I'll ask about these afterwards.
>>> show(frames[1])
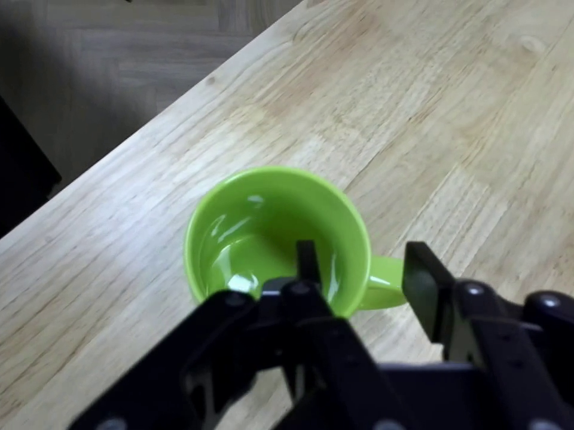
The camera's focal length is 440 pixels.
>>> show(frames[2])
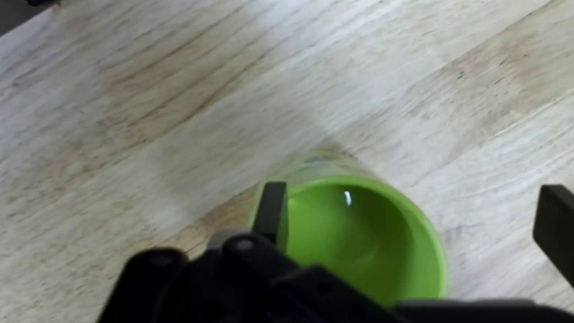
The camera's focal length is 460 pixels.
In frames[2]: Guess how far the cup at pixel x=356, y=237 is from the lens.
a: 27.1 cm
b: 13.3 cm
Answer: a
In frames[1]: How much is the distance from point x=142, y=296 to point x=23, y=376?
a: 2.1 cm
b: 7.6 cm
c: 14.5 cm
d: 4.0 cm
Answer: b
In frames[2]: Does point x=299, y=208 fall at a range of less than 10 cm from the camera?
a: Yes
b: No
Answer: b
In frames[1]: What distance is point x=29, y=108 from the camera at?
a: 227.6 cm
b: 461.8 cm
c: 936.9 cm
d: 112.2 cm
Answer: d
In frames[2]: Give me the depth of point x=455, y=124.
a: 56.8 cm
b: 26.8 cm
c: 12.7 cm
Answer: b
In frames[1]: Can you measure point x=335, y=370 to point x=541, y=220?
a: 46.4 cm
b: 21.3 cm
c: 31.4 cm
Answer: c
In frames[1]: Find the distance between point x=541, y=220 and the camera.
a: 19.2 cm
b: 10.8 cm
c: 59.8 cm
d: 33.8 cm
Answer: d
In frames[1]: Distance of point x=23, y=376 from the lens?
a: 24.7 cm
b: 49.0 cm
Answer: a
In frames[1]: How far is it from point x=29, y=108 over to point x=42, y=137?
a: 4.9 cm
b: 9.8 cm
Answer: b
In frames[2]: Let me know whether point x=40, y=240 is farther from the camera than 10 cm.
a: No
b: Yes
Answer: b
